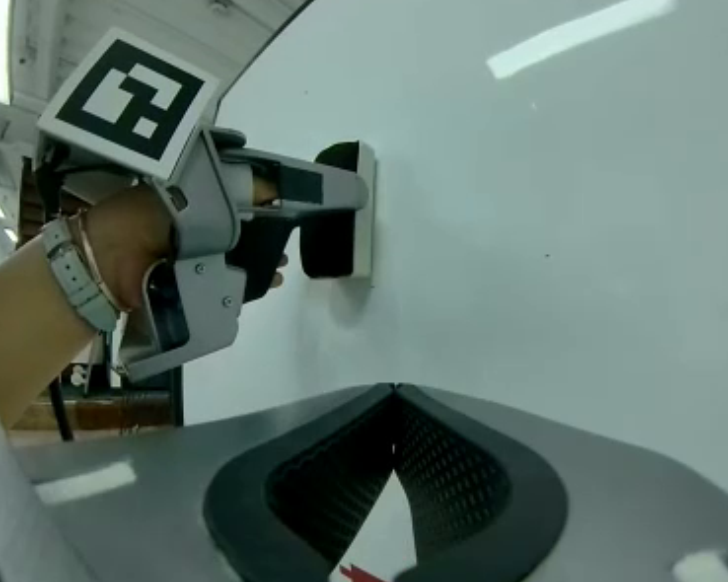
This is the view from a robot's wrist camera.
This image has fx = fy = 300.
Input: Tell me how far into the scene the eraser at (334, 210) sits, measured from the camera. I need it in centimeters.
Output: Roughly 18.8 cm.
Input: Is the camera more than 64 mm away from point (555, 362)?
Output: yes
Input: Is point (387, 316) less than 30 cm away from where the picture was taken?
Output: yes
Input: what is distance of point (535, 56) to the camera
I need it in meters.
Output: It's roughly 0.138 m from the lens.
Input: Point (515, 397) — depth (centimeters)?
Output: Estimated at 15.0 cm.
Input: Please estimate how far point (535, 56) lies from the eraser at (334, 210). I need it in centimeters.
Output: That's roughly 17.1 cm.
